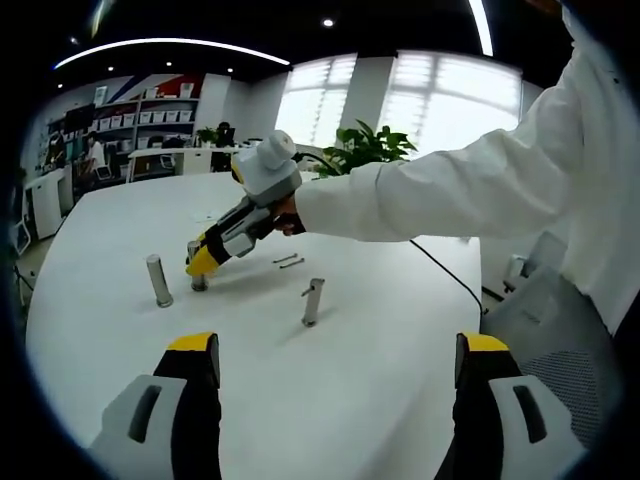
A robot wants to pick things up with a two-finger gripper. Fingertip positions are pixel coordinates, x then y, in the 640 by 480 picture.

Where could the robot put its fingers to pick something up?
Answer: [[291, 298], [329, 306]]

